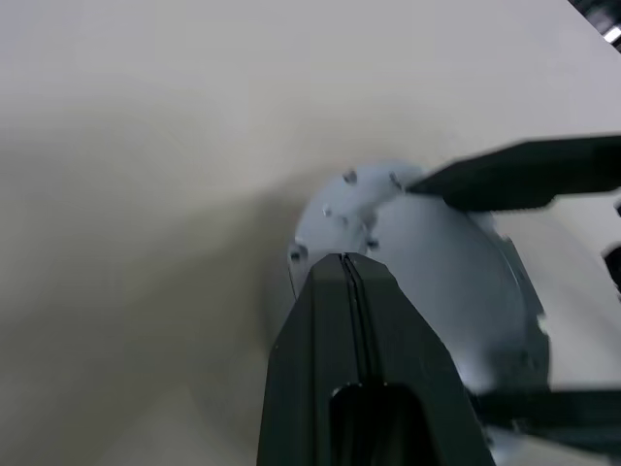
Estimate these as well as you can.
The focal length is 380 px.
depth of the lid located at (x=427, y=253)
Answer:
Around 4.7 inches.
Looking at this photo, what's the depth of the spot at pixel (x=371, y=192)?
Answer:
4.9 inches from the camera.
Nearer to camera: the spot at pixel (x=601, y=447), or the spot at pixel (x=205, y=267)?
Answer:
The spot at pixel (x=601, y=447) is in front.
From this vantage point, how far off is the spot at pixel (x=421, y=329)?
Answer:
The camera is 2.5 inches from the spot at pixel (x=421, y=329).
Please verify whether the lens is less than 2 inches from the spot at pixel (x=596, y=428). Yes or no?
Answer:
no
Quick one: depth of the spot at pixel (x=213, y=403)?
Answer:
It's 4.3 inches away.
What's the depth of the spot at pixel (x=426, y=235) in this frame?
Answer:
Its depth is about 4.8 inches.
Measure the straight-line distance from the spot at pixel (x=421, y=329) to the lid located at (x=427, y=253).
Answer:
My estimate is 2.3 inches.
